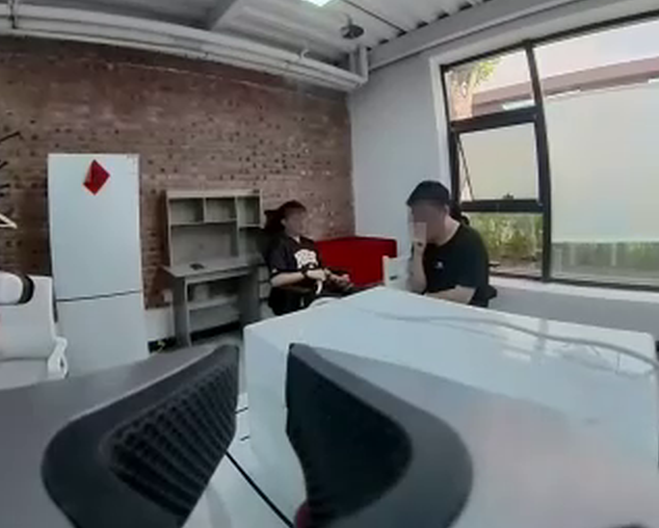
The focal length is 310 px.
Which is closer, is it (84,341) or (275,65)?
(84,341)

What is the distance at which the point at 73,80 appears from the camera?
162.5 cm

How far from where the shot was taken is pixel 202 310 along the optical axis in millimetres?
2701

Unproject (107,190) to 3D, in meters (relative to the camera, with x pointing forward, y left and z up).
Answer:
(1.521, 1.302, 0.389)

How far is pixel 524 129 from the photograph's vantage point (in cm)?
270.9

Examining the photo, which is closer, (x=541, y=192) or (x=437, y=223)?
(x=437, y=223)

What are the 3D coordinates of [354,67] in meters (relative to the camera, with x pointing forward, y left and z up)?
(3.280, -0.374, 2.288)

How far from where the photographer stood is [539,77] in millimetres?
2458

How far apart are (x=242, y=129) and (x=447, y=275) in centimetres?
224.1

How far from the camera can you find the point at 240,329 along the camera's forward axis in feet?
9.69

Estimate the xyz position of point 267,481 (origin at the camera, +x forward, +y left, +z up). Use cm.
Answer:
(50.0, 9.0, -37.4)

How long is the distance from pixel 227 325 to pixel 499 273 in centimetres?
276.0

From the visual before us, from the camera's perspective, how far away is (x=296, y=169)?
3.28 metres

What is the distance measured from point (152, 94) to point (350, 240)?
2.58m

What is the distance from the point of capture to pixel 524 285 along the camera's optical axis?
112.11 inches

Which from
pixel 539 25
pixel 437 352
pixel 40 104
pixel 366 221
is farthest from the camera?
pixel 366 221

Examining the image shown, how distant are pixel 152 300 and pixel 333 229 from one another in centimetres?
218.2

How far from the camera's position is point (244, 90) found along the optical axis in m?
2.69

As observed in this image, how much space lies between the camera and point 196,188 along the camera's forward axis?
2.54 metres

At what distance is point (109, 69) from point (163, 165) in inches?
37.04

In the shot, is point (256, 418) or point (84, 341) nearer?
point (256, 418)

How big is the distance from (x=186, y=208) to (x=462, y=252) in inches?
83.06

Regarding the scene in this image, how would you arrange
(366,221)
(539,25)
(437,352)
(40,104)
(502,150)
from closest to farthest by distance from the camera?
(437,352) → (40,104) → (539,25) → (502,150) → (366,221)
